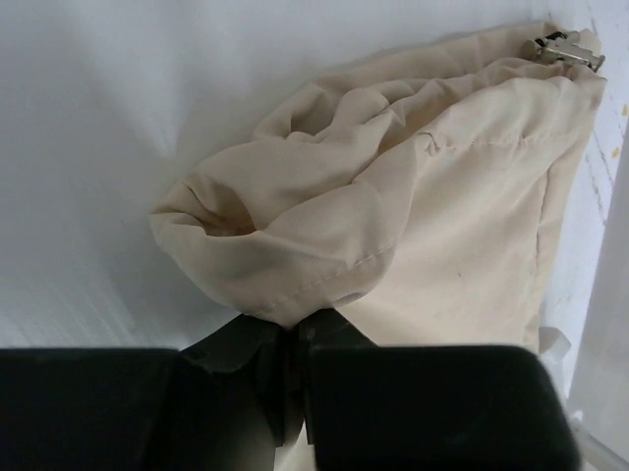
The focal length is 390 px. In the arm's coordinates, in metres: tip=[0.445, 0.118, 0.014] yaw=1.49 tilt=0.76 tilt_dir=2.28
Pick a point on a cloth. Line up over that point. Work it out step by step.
Cloth: at (396, 198)
Spot straight below the gripper: (293, 276)
Error right in the picture ≈ 0.025 m
Error up in the picture ≈ 0.034 m
Picture right, in the arm's axes = (cos(yaw), sin(yaw)) = (cos(1.49), sin(1.49)) = (0.081, 0.997)
Picture up, in the arm's axes = (-sin(yaw), cos(yaw)) = (-0.997, 0.081)
Move = error right × picture right + error up × picture up = 0.025 × (0.081, 0.997) + 0.034 × (-0.997, 0.081) = (-0.032, 0.028) m
Goal = tip + move = (0.445, 0.118) + (-0.032, 0.028) = (0.413, 0.146) m
Length of the move = √((-0.032)² + 0.028²) = 0.043 m
Lined up to begin with (within 0.02 m)? 0.043 ≥ 0.02, so no
